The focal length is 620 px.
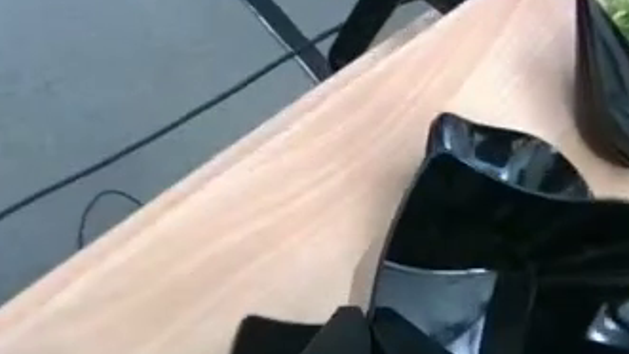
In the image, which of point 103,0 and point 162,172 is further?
point 103,0

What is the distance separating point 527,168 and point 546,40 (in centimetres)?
12.6

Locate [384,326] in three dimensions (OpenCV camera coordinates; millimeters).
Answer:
(11, 23, 95)

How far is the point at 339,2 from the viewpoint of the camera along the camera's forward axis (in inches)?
68.24

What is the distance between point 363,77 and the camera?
293 millimetres

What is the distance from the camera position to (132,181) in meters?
1.205

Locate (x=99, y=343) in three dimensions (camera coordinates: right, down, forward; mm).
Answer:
(-69, 53, 193)

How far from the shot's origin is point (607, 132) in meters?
0.327

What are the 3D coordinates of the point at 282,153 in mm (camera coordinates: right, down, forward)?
(-13, -9, 255)

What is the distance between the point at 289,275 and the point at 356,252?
3.2 cm

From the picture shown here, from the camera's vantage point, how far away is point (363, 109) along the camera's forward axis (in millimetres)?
284

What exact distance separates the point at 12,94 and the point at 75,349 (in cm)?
115.3

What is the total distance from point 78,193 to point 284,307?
3.371 ft

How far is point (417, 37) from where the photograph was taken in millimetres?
320

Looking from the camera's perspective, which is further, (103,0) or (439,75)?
(103,0)

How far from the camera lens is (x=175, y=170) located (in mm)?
1252

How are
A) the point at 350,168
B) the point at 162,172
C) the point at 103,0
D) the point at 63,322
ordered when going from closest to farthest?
the point at 63,322 → the point at 350,168 → the point at 162,172 → the point at 103,0

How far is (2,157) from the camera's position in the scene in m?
1.133

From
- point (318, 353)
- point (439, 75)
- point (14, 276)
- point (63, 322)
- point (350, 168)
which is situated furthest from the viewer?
point (14, 276)

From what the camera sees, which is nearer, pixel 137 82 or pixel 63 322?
pixel 63 322

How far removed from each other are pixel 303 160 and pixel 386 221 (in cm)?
4.4

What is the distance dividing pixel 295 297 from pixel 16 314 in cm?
9.5

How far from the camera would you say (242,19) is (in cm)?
151.6
